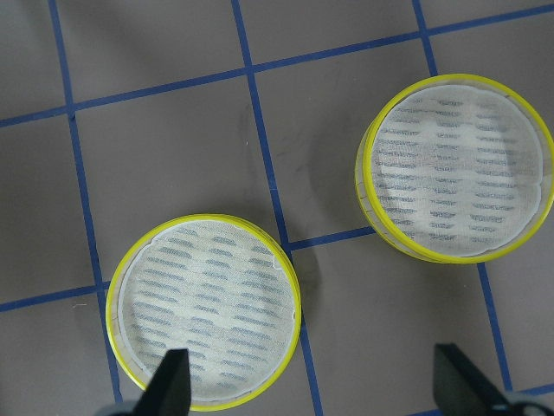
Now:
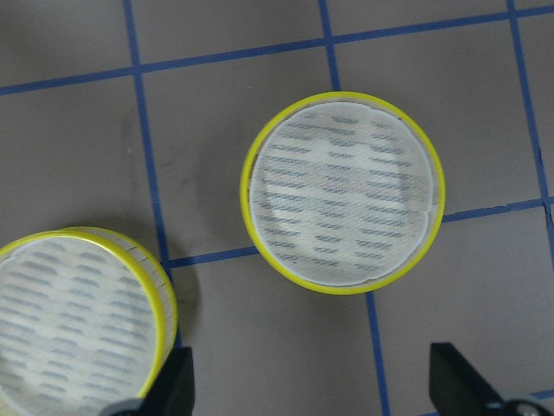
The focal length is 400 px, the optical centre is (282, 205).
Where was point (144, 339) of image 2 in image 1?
[276, 316]
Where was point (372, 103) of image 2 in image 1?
[477, 84]
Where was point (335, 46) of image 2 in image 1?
[430, 38]
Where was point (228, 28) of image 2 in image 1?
[331, 27]
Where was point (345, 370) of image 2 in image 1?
[465, 345]
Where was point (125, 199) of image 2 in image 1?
[244, 188]
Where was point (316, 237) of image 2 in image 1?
[431, 213]
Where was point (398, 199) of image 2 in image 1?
[507, 174]
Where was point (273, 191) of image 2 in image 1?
[387, 172]
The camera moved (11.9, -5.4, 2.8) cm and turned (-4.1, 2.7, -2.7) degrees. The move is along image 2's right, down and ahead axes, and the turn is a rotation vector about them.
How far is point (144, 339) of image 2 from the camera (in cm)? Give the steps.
Same point in image 1: (276, 316)
Lens distortion: small
Without the rotation = (276, 316) rotated by (4.1, -2.7, 2.7) degrees = (253, 285)
Shift in x = 253 − 144 = 109 px
Pixels from centre = 253 − 282 = -29 px
Depth = (focal length × move right − pixels from centre × move ahead) ÷ shift = (400 × 11.9 − (-29) × 2.8) ÷ 109 = (4760 − (-81.2)) ÷ 109 = 4841.2 ÷ 109 = 44.4 cm
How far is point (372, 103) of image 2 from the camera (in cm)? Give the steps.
Same point in image 1: (477, 84)
Lens distortion: small
Without the rotation = (477, 84) rotated by (4.1, -2.7, 2.7) degrees = (465, 64)
Shift in x = 465 − 372 = 93 px
Pixels from centre = 465 − 282 = 183 px
Depth = (focal length × move right − pixels from centre × move ahead) ÷ shift = (400 × 11.9 − 183 × 2.8) ÷ 93 = (4760 − 512.4) ÷ 93 = 4247.6 ÷ 93 = 45.7 cm
